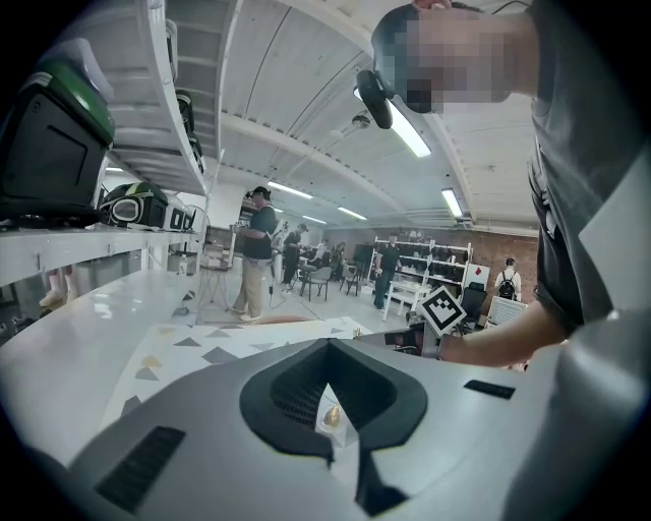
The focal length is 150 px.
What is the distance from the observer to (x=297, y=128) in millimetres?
2052

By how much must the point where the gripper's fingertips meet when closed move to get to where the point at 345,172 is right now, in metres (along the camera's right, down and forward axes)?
(0.403, -1.831, 2.742)

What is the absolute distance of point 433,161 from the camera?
6.821 ft

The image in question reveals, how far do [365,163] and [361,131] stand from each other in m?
0.801

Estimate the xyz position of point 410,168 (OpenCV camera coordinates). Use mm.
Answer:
(1657, -1783, 2500)

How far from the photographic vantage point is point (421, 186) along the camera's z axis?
2.891 m

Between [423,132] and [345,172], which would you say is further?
[345,172]

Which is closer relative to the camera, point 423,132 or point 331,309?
point 423,132

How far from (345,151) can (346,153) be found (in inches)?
2.37

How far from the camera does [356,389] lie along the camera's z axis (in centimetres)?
8.0

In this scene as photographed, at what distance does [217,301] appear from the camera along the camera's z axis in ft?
5.674

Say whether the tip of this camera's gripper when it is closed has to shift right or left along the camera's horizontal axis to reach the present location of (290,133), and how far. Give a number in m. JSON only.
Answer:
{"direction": "left", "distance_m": 0.597}

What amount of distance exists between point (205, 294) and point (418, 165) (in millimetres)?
4102

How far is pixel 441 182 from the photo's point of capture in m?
2.494

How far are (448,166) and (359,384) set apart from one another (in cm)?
339.4

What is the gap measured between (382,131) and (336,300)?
2979 mm

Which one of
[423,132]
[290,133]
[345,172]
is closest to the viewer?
[423,132]

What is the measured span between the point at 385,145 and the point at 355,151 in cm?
56.4

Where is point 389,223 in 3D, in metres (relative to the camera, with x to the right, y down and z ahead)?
(1.848, -1.062, 4.182)

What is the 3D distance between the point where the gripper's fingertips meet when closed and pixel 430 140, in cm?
229.2

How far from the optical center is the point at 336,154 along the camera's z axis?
2.641 metres

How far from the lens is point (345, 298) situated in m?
3.010

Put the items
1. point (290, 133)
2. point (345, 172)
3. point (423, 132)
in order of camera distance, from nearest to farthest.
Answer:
1. point (423, 132)
2. point (290, 133)
3. point (345, 172)

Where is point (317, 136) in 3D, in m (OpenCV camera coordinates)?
(-0.121, -2.092, 2.194)

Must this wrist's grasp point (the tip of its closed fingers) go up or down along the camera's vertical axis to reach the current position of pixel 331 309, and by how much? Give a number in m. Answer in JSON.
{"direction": "down", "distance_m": 0.764}

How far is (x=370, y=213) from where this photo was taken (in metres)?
4.399
